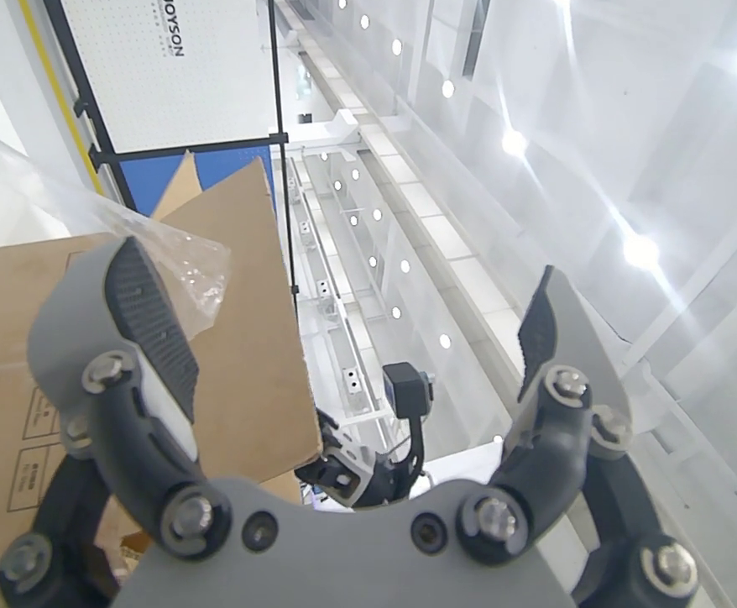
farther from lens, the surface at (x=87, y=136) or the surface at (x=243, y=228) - The surface at (x=87, y=136)
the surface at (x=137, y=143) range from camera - 2.17 m
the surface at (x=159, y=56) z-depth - 1.86 m
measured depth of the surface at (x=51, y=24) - 1.66 m
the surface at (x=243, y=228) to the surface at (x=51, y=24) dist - 2.43 m
